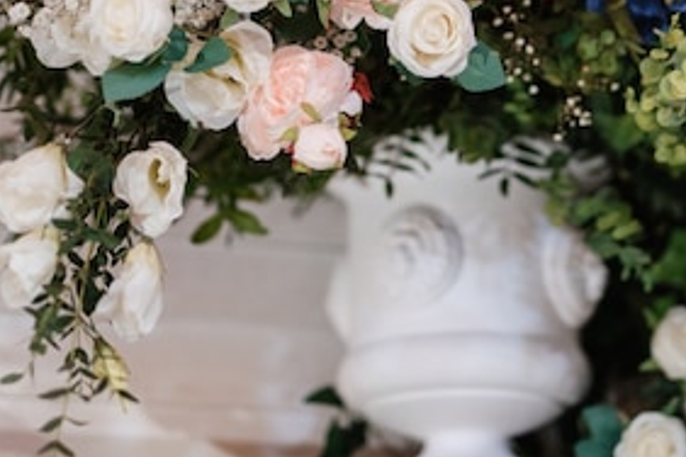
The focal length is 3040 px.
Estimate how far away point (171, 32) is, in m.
1.69
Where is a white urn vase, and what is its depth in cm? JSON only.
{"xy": [460, 363], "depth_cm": 193.8}
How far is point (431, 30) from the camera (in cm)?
170.3
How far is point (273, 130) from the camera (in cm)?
169.5
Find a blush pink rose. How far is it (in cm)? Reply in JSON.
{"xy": [295, 98], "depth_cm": 169.5}
